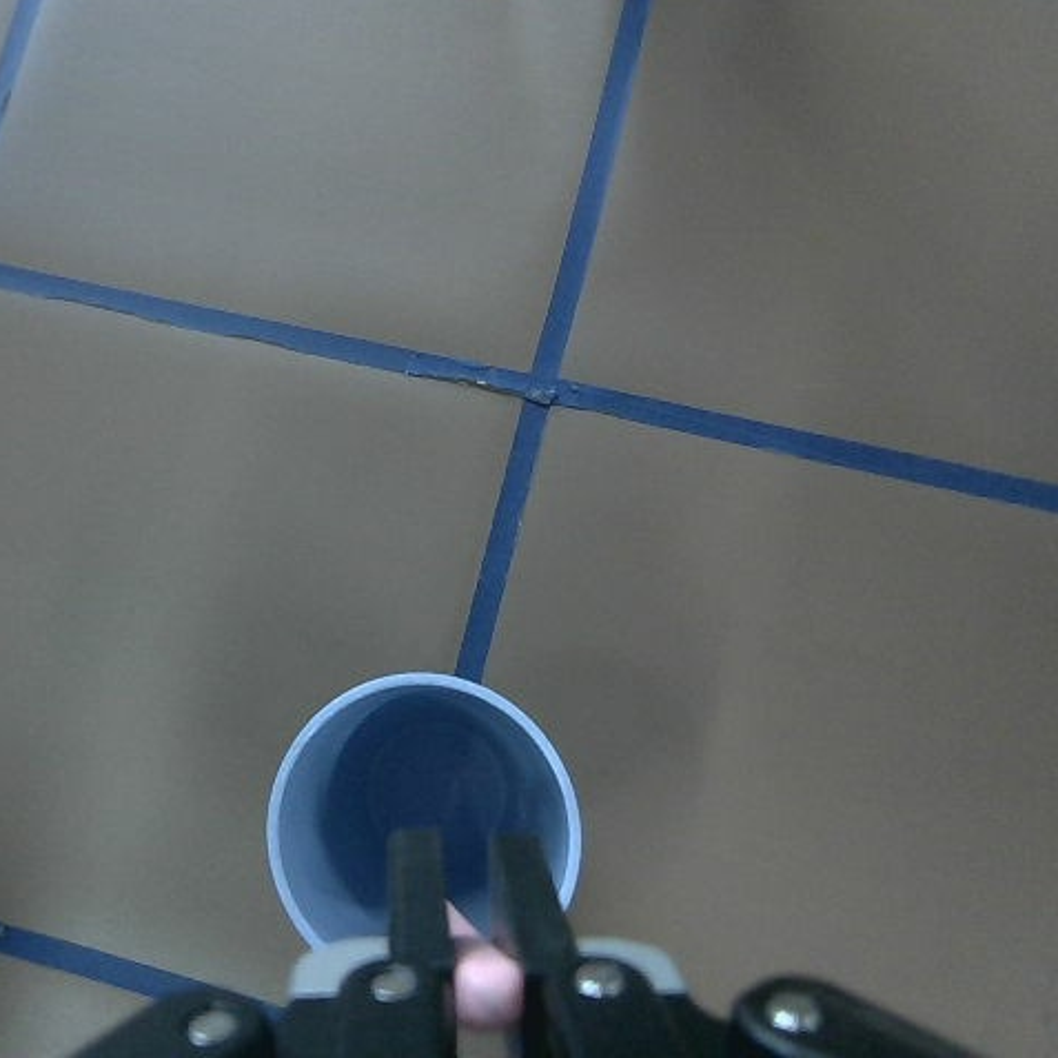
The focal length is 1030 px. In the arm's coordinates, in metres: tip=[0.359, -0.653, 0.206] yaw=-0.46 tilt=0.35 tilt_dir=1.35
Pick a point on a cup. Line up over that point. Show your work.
Cup: at (411, 748)
Spot straight below the gripper: (480, 825)
Error right in the picture ~ -0.023 m
Error up in the picture ~ 0.026 m
Picture right, in the arm's axes = (cos(yaw), sin(yaw)) = (cos(-0.46), sin(-0.46)) = (0.896, -0.444)
Picture up, in the arm's axes = (-sin(yaw), cos(yaw)) = (0.444, 0.896)
Move = error right * picture right + error up * picture up = -0.023 * (0.896, -0.444) + 0.026 * (0.444, 0.896) = (-0.009, 0.034) m
Goal = tip + move = (0.359, -0.653) + (-0.009, 0.034) = (0.350, -0.619) m
Distance to move = sqrt((-0.009)**2 + 0.034**2) = 0.035 m
Lined up to begin with (within 0.02 m)? 0.035 >= 0.02, so no
